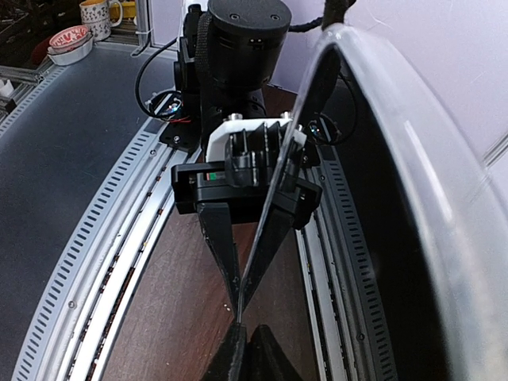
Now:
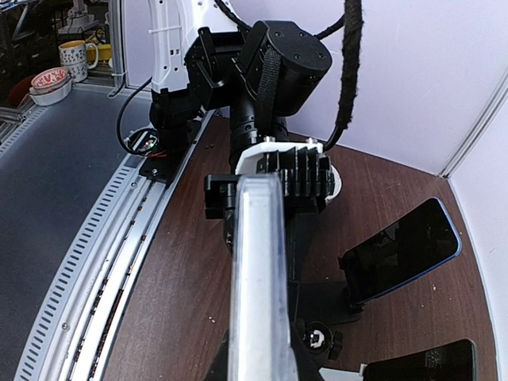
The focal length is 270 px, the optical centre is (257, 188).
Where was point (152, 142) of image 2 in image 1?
[175, 106]
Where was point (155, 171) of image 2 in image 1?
[176, 138]
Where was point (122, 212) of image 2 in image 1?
[139, 182]
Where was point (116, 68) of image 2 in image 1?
[140, 26]
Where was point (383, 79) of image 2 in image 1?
[430, 58]
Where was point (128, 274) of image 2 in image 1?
[141, 251]
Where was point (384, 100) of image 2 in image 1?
[429, 80]
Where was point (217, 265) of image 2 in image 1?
[238, 247]
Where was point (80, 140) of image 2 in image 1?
[98, 102]
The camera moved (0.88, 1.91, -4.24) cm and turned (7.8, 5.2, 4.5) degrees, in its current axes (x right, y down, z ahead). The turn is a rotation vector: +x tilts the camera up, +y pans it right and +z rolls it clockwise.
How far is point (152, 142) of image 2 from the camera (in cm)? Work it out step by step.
Same point in image 1: (175, 106)
Lens distortion: too large to triangulate
Depth by eye ≈ 54.7 cm
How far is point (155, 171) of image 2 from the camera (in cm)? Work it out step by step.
Same point in image 1: (176, 138)
Lens distortion: too large to triangulate
Depth by eye ≈ 47.8 cm
